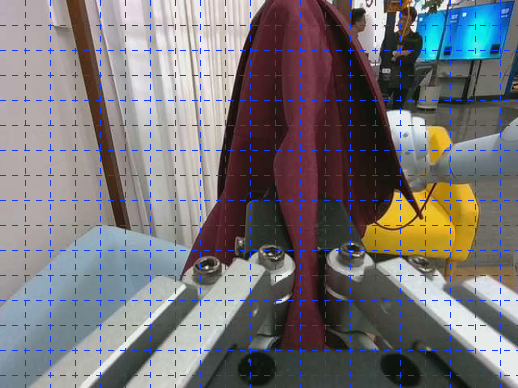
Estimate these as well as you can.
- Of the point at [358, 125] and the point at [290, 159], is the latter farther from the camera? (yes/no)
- no
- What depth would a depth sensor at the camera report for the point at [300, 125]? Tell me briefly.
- About 6.2 inches from the camera.
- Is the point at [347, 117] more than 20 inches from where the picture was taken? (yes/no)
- no
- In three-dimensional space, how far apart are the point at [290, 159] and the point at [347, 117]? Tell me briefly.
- I'd say 2.9 inches.
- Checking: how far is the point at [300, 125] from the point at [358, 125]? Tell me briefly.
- About 2.8 inches.
